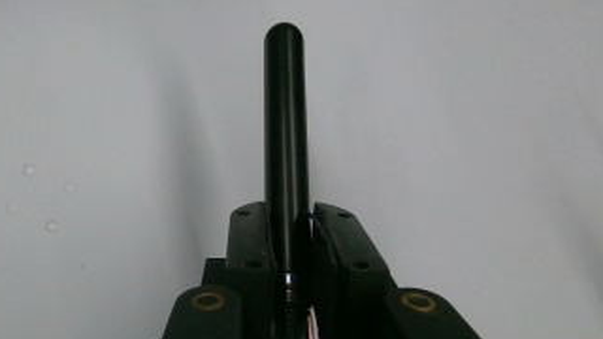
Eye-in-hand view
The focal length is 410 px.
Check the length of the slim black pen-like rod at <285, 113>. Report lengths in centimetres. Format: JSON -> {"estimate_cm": 6.0}
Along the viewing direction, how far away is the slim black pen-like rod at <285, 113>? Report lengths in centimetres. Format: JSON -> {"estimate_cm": 9.6}
